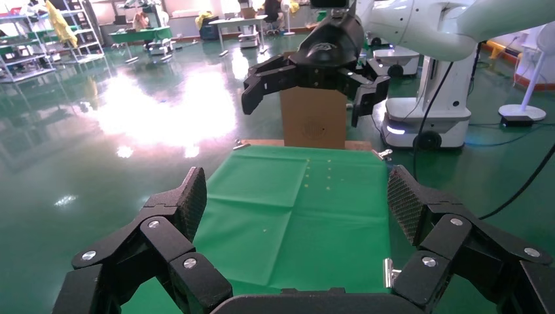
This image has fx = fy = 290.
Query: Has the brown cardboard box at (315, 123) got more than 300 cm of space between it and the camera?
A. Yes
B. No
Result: B.
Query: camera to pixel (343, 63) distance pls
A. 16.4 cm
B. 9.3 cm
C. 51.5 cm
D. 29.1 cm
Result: D.
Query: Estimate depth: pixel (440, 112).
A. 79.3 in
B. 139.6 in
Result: A.
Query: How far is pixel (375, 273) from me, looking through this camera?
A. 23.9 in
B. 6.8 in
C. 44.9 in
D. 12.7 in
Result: A.
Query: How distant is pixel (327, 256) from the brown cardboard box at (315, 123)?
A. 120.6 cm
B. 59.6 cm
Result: A.
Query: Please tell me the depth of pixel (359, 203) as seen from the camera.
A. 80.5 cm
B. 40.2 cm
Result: A.
